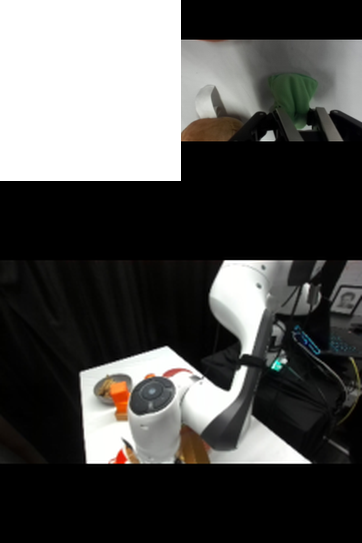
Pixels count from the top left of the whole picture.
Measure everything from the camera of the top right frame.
What's your best estimate of how long the pale curved strip at (207, 101) is in cm? Answer in JSON.
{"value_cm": 4.9}
What is the distance between the camera and the pale curved strip at (207, 101) in cm? Answer in JSON.
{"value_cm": 14.1}
